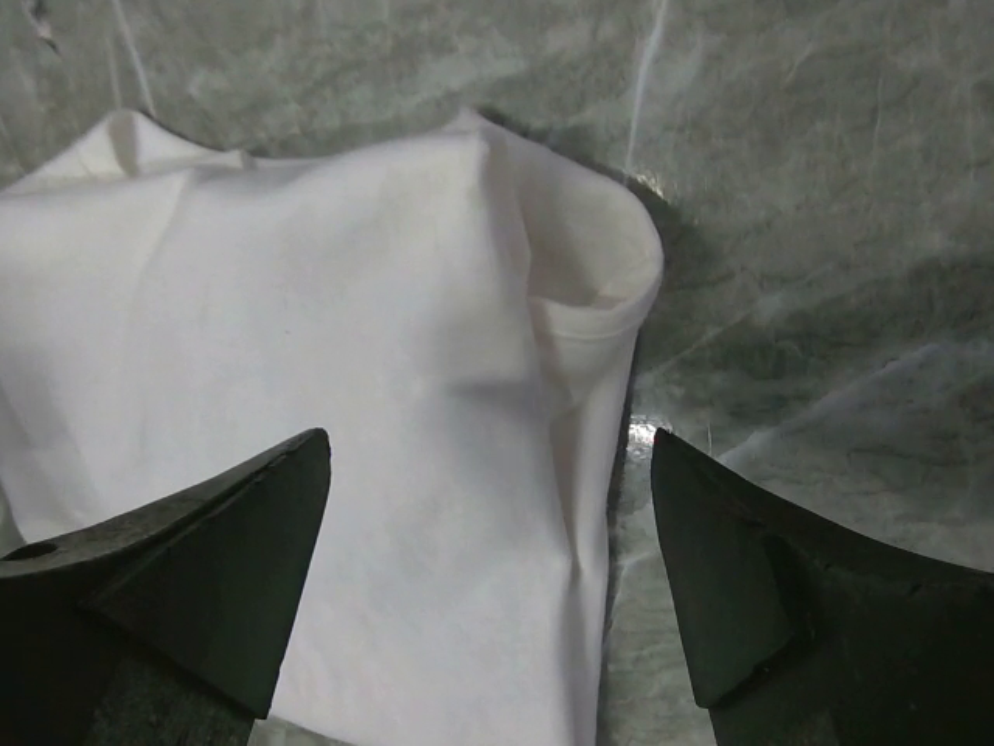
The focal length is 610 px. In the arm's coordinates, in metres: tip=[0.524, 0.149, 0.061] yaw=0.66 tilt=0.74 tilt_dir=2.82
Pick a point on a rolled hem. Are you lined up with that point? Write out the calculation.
Rolled hem: pixel (597, 303)
Where the gripper would land if lowered straight down: (520, 422)
Offset right in the picture ~ 0.018 m
Offset up in the picture ~ 0.033 m
Picture right, in the arm's axes = (cos(yaw), sin(yaw)) = (cos(0.66), sin(0.66)) = (0.790, 0.613)
Picture up, in the arm's axes = (-sin(yaw), cos(yaw)) = (-0.613, 0.790)
Move = offset right * picture right + offset up * picture up = 0.018 * (0.790, 0.613) + 0.033 * (-0.613, 0.790) = (-0.006, 0.037) m
Goal = tip + move = (0.524, 0.149) + (-0.006, 0.037) = (0.518, 0.186) m
Length of the move = sqrt((-0.006)**2 + 0.037**2) = 0.037 m
Lined up (within 0.02 m)? 0.037 >= 0.02, so no
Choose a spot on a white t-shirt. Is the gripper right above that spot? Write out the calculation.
White t-shirt: pixel (311, 311)
Where the gripper would land if lowered straight down: (520, 422)
Offset right in the picture ~ -0.061 m
Offset up in the picture ~ 0.027 m
Picture right, in the arm's axes = (cos(yaw), sin(yaw)) = (cos(0.66), sin(0.66)) = (0.790, 0.613)
Picture up, in the arm's axes = (-sin(yaw), cos(yaw)) = (-0.613, 0.790)
Move = offset right * picture right + offset up * picture up = -0.061 * (0.790, 0.613) + 0.027 * (-0.613, 0.790) = (-0.065, -0.016) m
Goal = tip + move = (0.524, 0.149) + (-0.065, -0.016) = (0.459, 0.133) m
Length of the move = sqrt((-0.065)**2 + (-0.016)**2) = 0.067 m
Lined up (within 0.02 m)? 0.067 >= 0.02, so no
